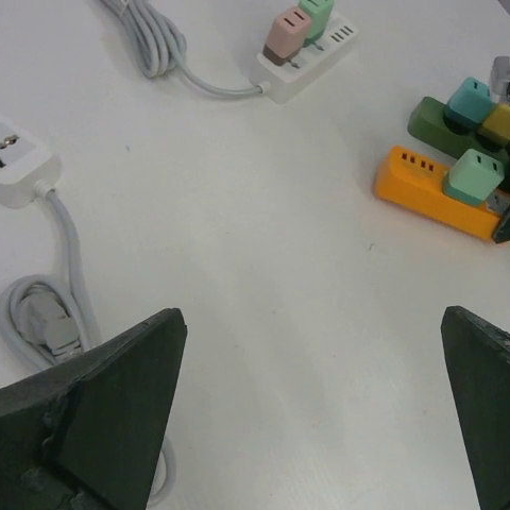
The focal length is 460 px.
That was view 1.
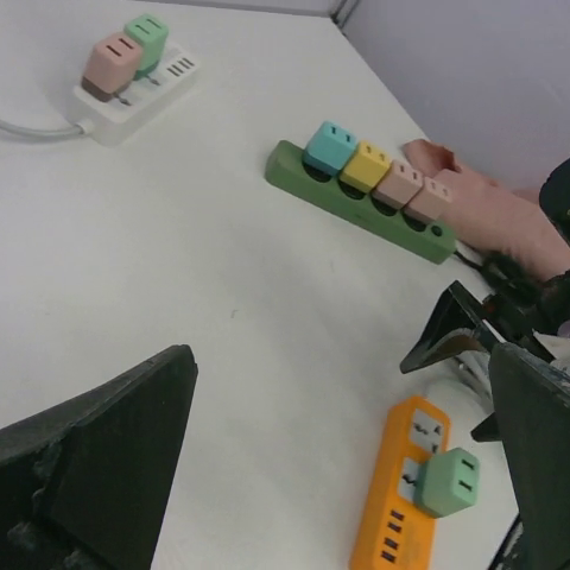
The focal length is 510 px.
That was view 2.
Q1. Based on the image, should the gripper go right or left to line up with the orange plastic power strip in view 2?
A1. Right.

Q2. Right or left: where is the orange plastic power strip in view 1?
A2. Right.

